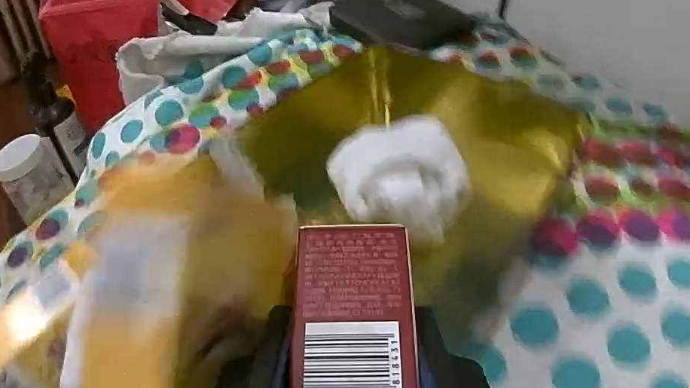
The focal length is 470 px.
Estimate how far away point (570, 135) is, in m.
0.240
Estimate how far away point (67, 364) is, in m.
0.143
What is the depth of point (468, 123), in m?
0.288
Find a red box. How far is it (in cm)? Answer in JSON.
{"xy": [354, 354], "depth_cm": 9.5}
